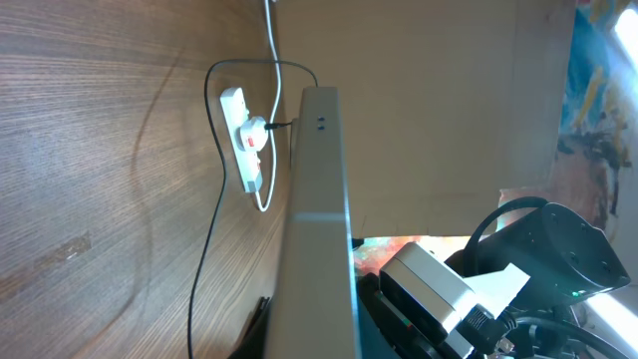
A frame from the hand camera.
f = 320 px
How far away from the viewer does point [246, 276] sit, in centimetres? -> About 63.5 centimetres from the camera.
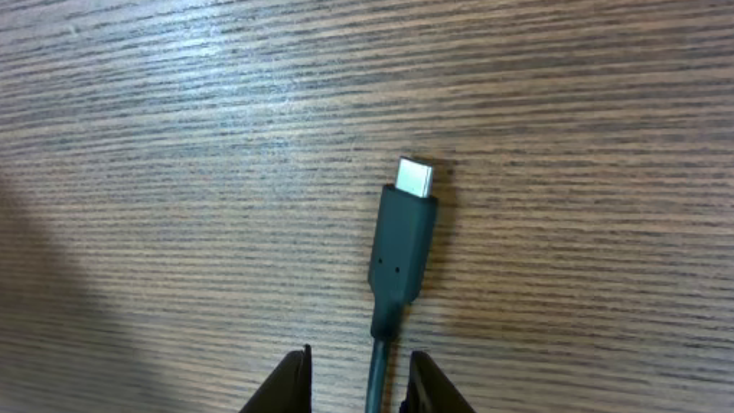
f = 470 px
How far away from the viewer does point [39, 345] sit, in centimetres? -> About 15.2 centimetres from the camera.
